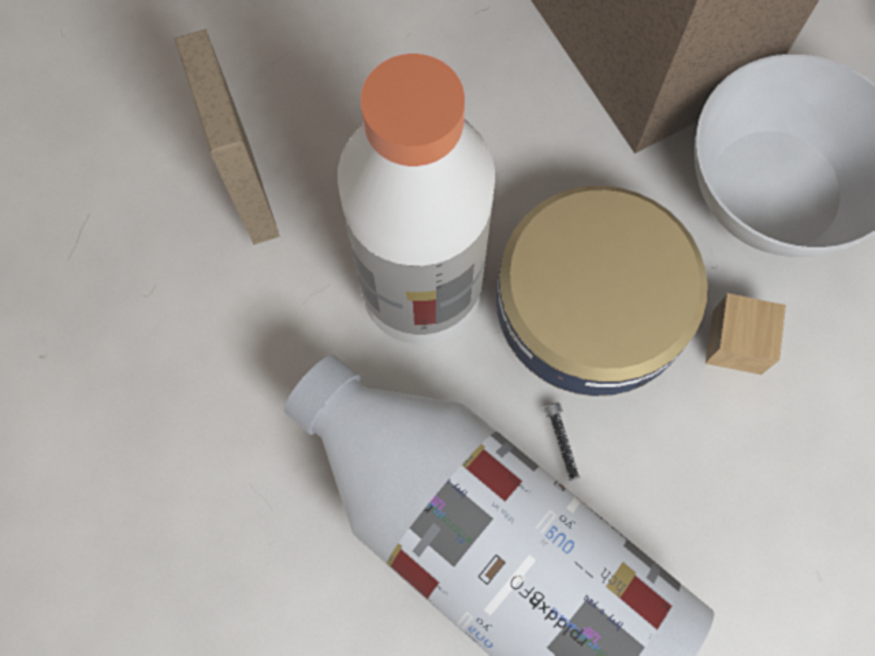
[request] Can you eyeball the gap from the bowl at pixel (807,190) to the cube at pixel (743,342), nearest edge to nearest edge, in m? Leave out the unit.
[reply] 0.020
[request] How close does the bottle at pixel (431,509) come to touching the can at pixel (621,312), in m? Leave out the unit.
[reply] 0.035
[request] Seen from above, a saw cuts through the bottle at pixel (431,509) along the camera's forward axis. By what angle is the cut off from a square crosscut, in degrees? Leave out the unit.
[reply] 40
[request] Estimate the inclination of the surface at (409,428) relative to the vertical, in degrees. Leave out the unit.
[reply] 56
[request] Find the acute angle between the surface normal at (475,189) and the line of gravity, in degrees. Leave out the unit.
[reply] 68
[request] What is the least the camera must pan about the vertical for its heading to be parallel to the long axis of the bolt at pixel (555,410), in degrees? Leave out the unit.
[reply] 15
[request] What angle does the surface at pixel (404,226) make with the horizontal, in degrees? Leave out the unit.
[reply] 68
